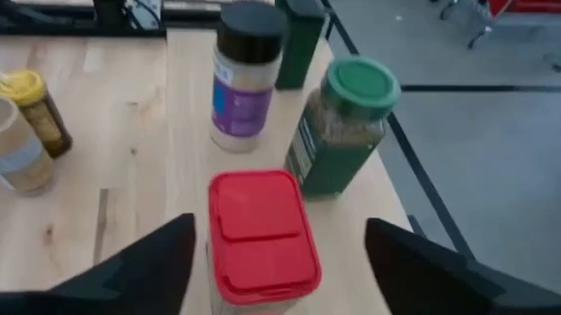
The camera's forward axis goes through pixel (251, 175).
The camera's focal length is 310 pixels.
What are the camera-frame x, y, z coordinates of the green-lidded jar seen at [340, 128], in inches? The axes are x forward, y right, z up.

(7.4, 2.1, 1.1)

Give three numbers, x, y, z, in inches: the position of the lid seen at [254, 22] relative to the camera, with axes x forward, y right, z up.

(7.5, 0.1, 3.7)

